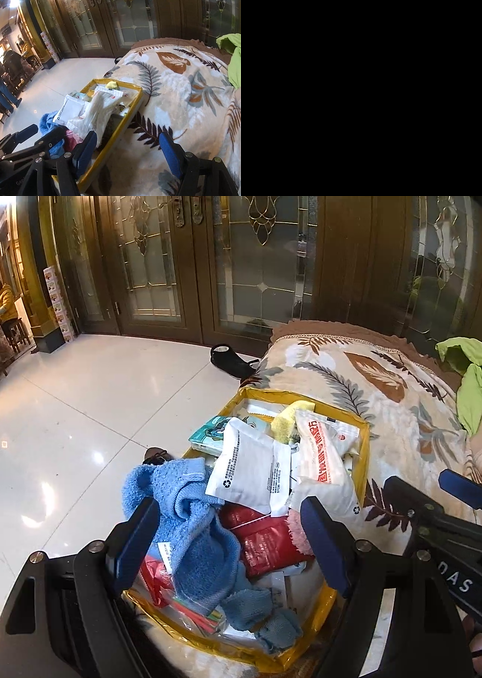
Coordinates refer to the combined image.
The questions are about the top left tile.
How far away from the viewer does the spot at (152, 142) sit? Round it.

21 centimeters.

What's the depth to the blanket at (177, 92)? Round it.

27 centimeters.

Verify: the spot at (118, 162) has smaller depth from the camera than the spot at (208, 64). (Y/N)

Y.

